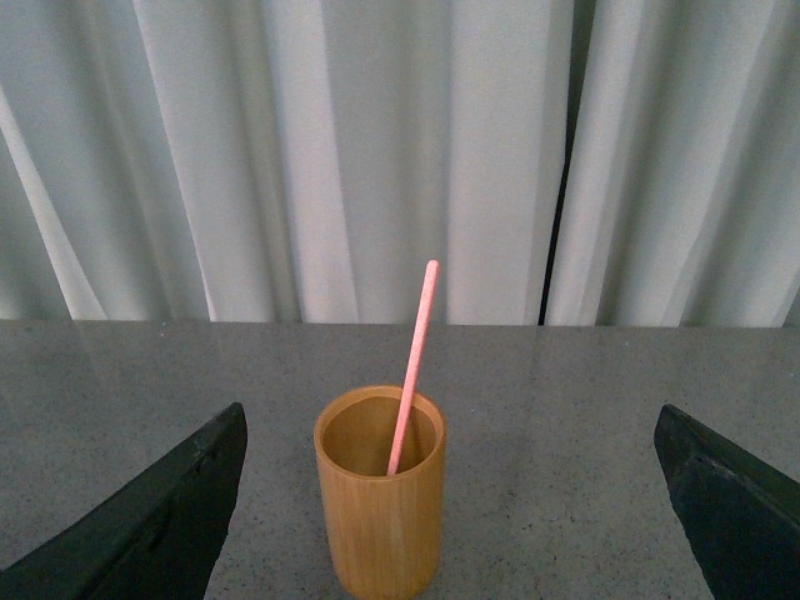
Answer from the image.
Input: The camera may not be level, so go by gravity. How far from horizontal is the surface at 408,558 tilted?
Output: About 88°
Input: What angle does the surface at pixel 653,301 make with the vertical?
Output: About 2°
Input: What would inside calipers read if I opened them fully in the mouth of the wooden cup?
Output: About 7.1 centimetres
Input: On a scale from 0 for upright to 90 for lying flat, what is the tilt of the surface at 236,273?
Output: About 5°
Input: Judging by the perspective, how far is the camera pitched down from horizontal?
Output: About 29°
